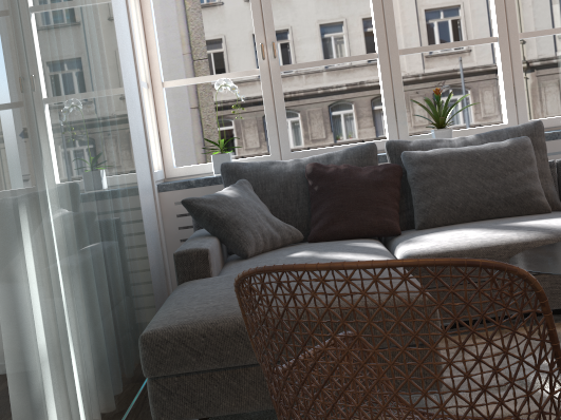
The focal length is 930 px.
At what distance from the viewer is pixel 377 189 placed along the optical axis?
4.62 metres

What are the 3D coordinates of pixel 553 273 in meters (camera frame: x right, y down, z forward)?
(0.79, 0.18, 2.71)

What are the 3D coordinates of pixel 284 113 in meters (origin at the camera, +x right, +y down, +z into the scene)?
(0.02, -0.56, 5.42)

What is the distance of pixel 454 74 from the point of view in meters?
57.6

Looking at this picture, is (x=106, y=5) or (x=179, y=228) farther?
(x=179, y=228)

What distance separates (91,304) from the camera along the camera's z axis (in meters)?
3.21

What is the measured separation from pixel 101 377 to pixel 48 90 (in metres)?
1.00

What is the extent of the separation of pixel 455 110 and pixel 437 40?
444 cm

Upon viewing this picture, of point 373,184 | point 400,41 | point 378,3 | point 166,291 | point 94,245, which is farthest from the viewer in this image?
point 400,41

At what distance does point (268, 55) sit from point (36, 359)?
10.6 feet

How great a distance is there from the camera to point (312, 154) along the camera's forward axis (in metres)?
5.43

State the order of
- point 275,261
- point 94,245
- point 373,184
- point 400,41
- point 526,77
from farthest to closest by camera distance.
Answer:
point 400,41 > point 526,77 > point 373,184 > point 275,261 > point 94,245

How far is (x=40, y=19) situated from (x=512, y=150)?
255cm

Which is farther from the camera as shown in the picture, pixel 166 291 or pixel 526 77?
pixel 526 77

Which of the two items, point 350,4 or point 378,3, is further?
point 350,4

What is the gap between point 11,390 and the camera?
88.8 inches

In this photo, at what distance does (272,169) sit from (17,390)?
2.69 m

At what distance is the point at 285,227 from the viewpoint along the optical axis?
4.55 m

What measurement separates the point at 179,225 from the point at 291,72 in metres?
56.8

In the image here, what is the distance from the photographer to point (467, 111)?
189 feet

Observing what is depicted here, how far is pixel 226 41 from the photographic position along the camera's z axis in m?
62.3

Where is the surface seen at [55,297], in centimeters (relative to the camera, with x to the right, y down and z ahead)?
(-67, 26, 277)

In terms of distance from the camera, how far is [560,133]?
16.7 feet
